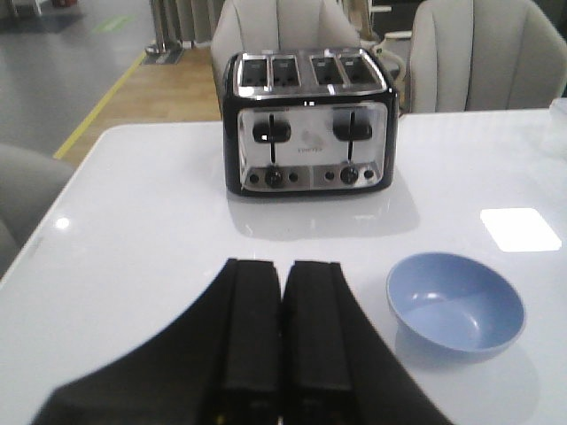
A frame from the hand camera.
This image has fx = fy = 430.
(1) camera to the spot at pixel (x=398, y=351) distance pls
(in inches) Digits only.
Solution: 18.2
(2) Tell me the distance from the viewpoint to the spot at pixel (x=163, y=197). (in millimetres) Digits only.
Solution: 705
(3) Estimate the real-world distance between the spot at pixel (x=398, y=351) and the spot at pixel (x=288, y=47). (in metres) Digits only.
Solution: 1.236
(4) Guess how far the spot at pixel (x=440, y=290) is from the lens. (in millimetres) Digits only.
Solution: 509
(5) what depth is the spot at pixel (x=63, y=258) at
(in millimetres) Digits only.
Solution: 593
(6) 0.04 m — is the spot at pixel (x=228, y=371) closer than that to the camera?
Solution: no
